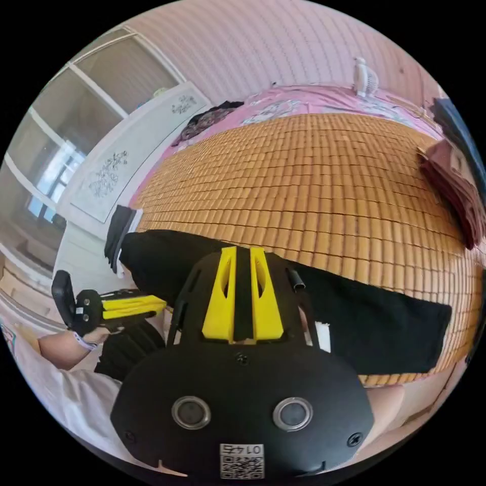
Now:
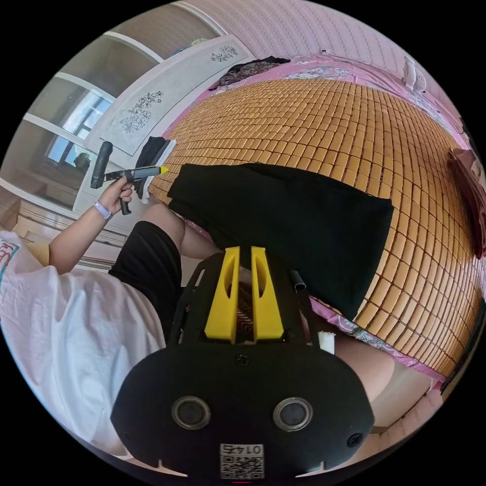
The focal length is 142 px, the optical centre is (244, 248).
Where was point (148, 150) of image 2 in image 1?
[117, 221]
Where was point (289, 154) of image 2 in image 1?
[253, 226]
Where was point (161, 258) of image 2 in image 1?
[145, 350]
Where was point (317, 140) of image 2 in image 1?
[281, 202]
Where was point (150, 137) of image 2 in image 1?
[118, 206]
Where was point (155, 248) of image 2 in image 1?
[138, 340]
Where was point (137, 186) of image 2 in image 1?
[111, 259]
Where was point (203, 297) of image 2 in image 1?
on the gripper
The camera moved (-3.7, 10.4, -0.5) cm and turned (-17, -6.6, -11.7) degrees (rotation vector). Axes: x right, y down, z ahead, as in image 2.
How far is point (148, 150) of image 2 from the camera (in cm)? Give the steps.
In image 1: (117, 221)
Lens distortion: too large to triangulate
Estimated depth ≈ 62.7 cm
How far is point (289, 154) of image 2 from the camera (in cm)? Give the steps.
In image 1: (253, 226)
Lens distortion: too large to triangulate
Estimated depth ≈ 31.5 cm
